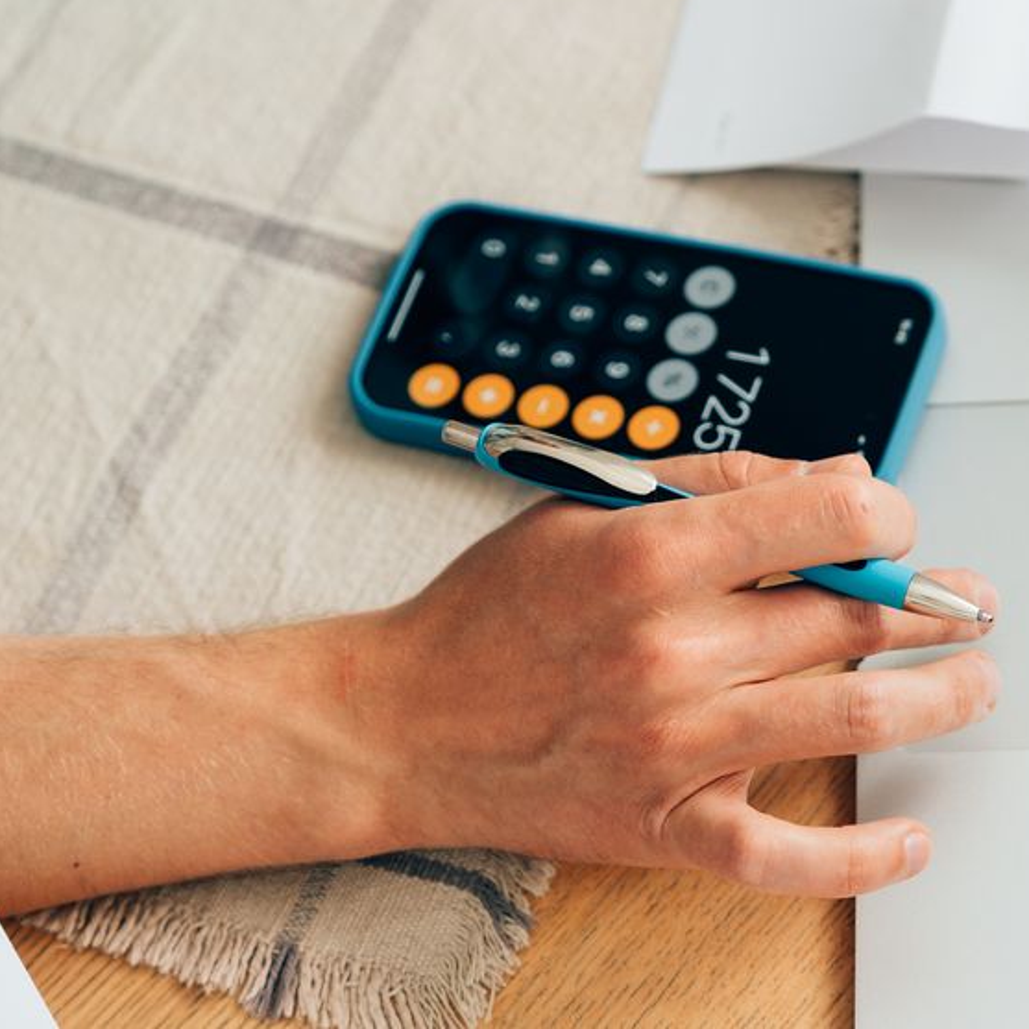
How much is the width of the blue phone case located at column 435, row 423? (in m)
0.074 metres

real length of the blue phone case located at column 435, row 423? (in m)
0.150 metres

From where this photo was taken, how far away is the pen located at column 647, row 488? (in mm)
778 millimetres

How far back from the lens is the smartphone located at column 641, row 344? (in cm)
83.2 centimetres

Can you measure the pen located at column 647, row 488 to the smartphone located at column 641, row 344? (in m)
0.064 metres

